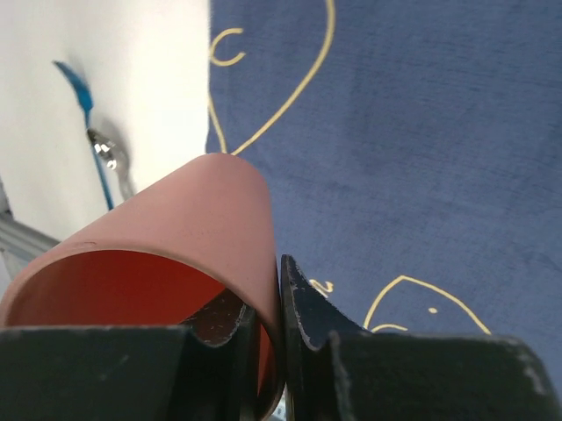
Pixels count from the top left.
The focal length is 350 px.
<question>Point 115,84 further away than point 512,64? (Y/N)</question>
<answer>Y</answer>
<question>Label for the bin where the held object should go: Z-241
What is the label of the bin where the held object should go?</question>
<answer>Z-241</answer>
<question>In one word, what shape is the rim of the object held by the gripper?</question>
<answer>Round</answer>
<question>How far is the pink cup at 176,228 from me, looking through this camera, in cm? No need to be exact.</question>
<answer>10</answer>
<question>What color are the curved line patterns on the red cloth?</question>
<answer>The cloth is blue; its lines are cream or yellowish.</answer>
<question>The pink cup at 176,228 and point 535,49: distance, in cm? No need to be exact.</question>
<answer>24</answer>
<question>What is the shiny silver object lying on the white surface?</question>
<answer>It looks like a metal spoon.</answer>
